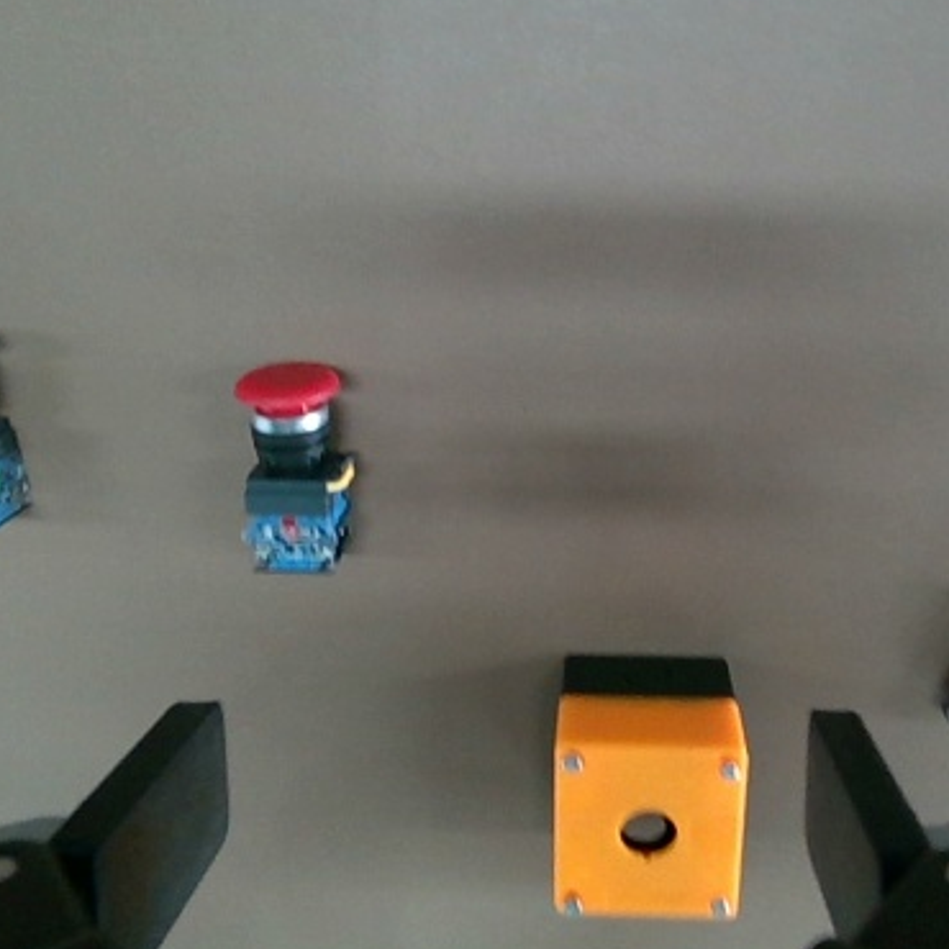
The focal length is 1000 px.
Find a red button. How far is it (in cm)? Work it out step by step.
Pixel: (291, 388)
Opposite edges: (234, 389), (339, 389)
Apparent size = 339 - 234 = 105 px
Physical size ~ 3.9 cm
Depth = focal length * physical size / apparent size = 1000 * 3.9 / 105 = 37.1 cm
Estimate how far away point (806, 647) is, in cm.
42.6
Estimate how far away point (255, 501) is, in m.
0.380
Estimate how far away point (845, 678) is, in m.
0.430
